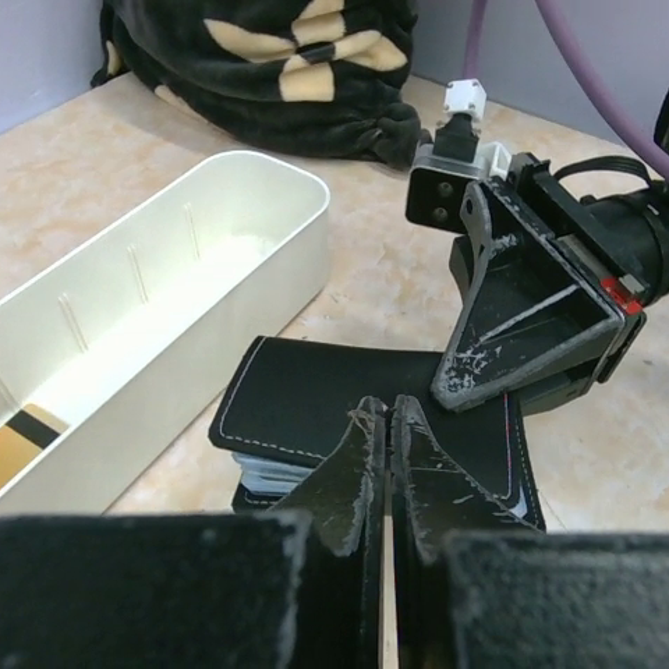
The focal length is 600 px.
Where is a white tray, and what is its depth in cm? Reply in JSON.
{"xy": [112, 344], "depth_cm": 41.2}
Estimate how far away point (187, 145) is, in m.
0.58
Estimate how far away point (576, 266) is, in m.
0.25
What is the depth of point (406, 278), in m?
0.48
